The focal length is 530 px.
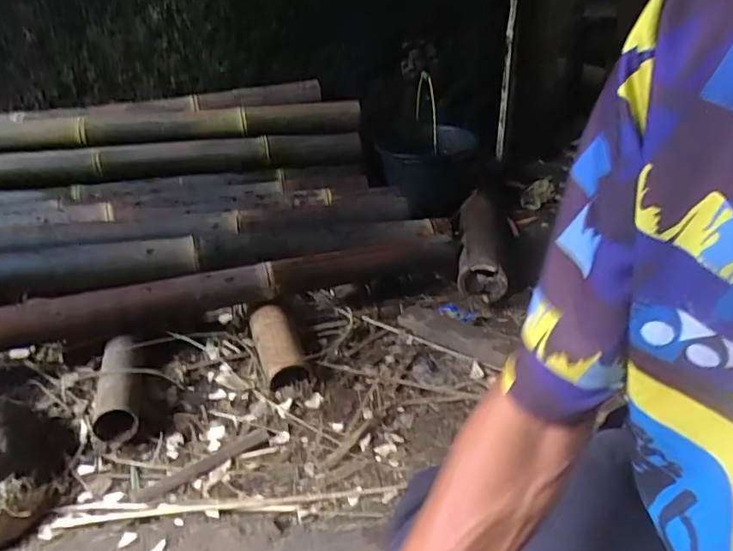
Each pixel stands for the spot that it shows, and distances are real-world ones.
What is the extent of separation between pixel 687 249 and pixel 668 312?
0.034 metres

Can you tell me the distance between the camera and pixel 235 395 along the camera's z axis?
2.904 ft

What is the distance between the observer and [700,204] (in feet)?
0.706

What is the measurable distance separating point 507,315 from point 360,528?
55.9cm

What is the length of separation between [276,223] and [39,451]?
1.910ft

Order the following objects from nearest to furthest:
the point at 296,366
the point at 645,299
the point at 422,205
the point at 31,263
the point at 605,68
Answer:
1. the point at 645,299
2. the point at 296,366
3. the point at 31,263
4. the point at 422,205
5. the point at 605,68

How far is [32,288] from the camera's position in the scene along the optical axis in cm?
97.8

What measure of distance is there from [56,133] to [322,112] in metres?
0.636

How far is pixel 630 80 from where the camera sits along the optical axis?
22.2cm

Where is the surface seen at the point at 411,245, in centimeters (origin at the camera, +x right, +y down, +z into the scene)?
(9.5, -6.4, 113.3)

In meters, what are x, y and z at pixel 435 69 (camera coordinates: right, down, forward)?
(0.199, -0.590, 1.504)

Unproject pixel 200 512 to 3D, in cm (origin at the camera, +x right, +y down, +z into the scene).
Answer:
(-21.5, 30.5, 68.9)

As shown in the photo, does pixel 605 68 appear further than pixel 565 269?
Yes

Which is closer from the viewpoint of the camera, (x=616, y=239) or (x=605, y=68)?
(x=616, y=239)

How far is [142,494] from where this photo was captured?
0.724m

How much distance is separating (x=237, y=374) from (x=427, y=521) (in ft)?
2.098

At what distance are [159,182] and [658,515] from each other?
1242mm

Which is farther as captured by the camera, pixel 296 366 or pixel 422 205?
pixel 422 205

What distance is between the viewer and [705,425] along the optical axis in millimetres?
262

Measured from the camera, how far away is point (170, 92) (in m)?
1.357

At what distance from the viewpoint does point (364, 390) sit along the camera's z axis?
0.902m

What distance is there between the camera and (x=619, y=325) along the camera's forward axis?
26.4 cm

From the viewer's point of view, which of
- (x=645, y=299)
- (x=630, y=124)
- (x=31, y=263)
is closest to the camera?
(x=630, y=124)
